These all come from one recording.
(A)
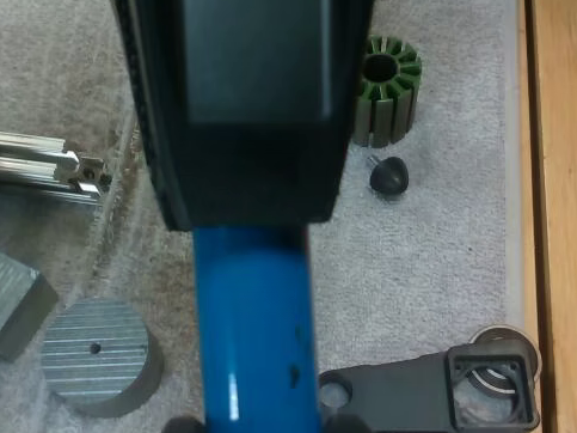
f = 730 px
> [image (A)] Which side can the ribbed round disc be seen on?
Left
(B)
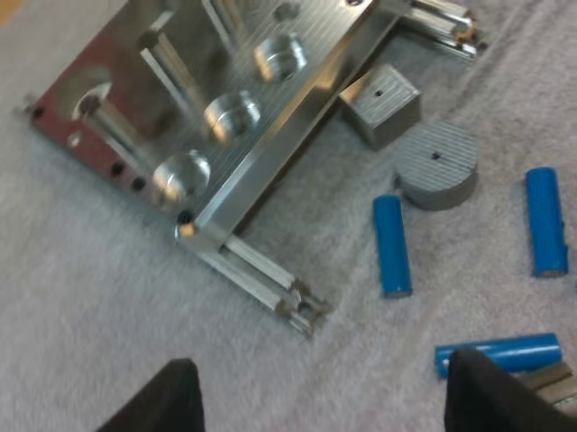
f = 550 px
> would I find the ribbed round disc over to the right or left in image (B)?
Right
